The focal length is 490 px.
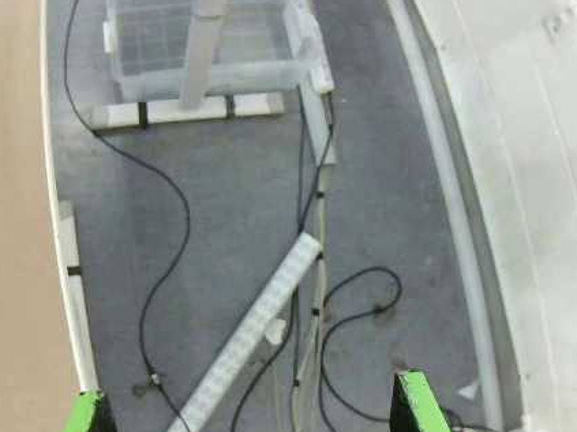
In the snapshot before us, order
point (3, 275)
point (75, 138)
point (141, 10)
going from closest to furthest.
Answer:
point (3, 275)
point (75, 138)
point (141, 10)

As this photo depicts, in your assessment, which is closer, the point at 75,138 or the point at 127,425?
the point at 127,425

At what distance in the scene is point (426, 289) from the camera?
1.325 meters

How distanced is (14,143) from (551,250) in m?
1.168

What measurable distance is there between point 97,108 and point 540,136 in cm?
111.9

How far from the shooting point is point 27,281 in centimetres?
27.4

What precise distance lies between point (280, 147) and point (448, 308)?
64.2 cm

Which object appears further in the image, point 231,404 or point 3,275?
point 231,404

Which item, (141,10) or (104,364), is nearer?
(104,364)

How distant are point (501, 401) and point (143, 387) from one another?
0.984 metres

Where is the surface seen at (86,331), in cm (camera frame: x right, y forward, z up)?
(-47.3, 107.3, -26.4)

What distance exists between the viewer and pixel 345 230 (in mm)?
1308

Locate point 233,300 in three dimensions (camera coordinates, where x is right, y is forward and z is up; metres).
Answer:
(-0.133, 1.194, -0.205)

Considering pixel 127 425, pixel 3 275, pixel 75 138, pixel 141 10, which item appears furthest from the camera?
pixel 141 10

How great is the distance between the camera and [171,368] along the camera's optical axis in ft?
3.663

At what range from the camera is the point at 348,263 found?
1287 millimetres

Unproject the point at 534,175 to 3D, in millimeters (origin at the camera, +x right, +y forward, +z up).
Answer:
(615, 1145, 114)

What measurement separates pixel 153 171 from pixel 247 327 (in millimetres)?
458

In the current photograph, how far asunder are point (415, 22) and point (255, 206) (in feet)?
2.720

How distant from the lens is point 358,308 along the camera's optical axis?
1262 mm

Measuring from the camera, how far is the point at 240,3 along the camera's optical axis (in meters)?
1.404

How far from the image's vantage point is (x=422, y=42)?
4.926 ft

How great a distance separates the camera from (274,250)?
125.1 centimetres
